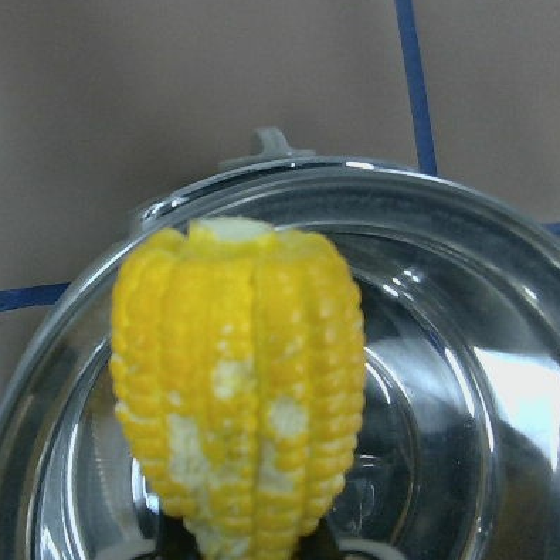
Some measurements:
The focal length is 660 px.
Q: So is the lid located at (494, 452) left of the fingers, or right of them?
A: right
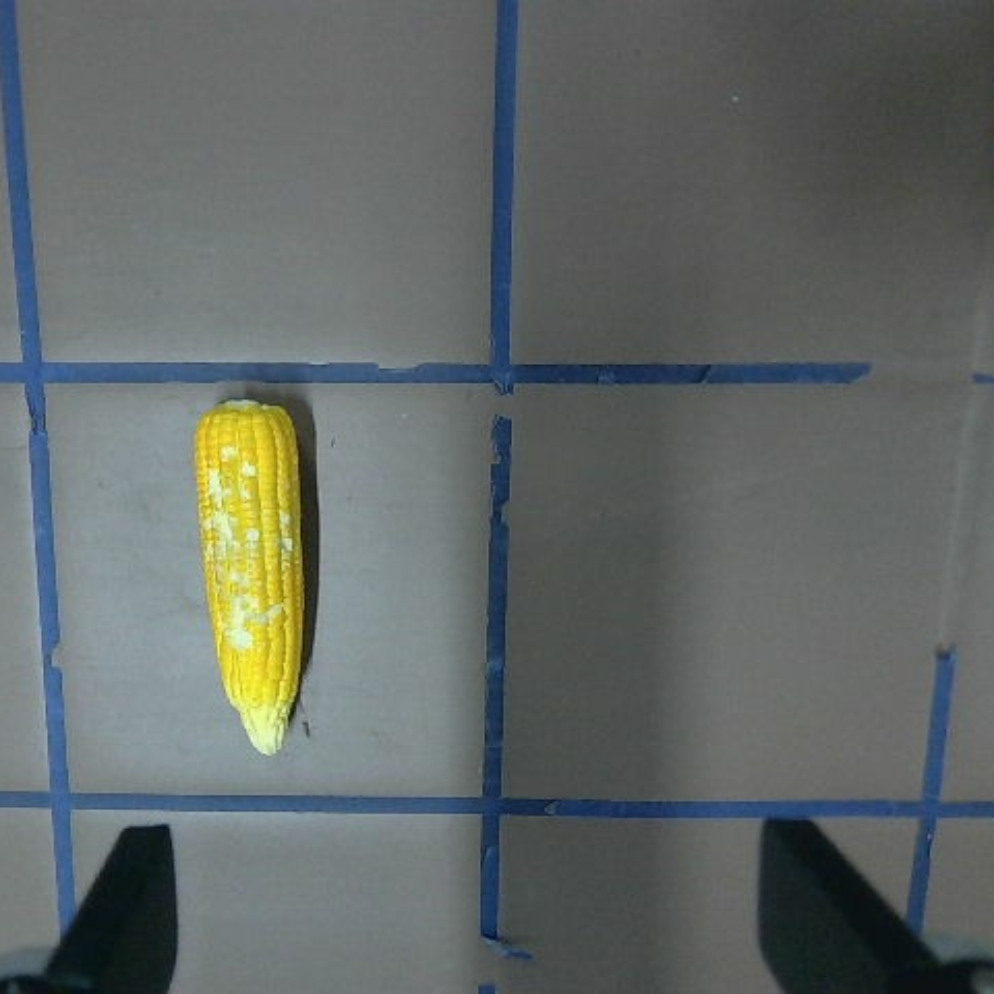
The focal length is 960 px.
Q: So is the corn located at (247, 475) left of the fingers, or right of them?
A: left
